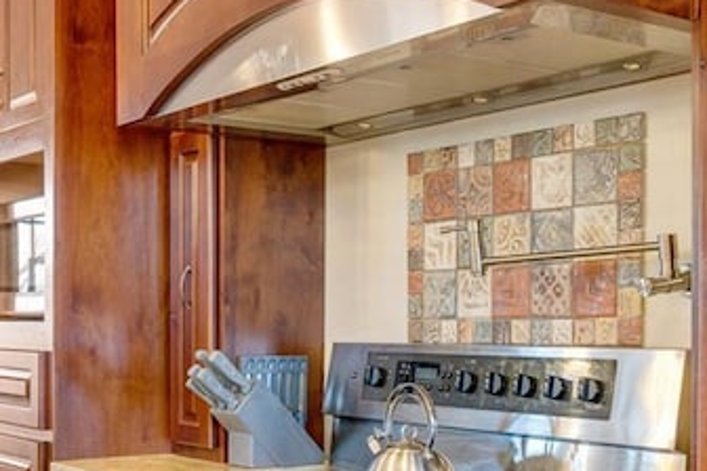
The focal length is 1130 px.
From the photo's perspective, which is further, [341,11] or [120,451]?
[120,451]

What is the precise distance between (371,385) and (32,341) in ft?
2.70

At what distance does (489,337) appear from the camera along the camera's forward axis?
2.31 m

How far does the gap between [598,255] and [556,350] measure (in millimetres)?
193

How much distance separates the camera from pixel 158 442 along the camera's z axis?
2.70m

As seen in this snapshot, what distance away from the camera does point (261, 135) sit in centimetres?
268

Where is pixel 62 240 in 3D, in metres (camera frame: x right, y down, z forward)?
(-0.67, 0.01, 2.58)

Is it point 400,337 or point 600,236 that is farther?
point 400,337

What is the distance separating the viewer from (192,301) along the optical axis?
8.78 ft

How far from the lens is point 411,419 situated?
91.8 inches

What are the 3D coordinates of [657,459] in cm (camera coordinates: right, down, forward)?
(50, 37, 186)

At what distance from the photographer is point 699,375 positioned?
1.60 metres

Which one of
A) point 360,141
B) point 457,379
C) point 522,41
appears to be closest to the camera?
point 522,41

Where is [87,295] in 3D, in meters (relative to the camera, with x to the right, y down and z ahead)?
(-0.62, 0.14, 2.61)

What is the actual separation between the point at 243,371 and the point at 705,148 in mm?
1296

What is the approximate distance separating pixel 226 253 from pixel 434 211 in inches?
19.8

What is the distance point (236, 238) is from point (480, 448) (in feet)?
2.66

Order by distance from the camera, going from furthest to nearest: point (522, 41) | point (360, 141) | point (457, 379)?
point (360, 141)
point (457, 379)
point (522, 41)

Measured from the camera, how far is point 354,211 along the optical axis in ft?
8.87

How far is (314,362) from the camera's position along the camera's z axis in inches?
108

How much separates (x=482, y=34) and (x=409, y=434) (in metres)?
0.78

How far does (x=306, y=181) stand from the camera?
2.78 meters
